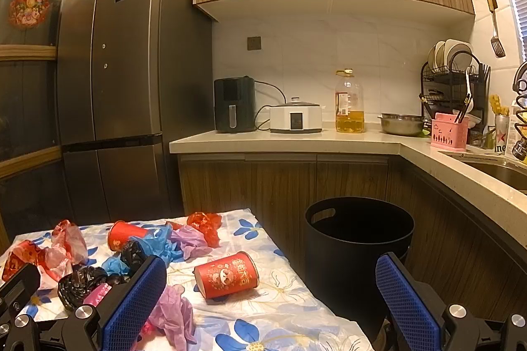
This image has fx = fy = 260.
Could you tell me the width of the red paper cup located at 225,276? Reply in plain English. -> The red paper cup located at 225,276: about 0.06 m.
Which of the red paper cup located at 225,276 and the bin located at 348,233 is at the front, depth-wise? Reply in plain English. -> The red paper cup is closer to the camera.
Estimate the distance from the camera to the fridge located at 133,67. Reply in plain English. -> Estimated at 0.87 m.
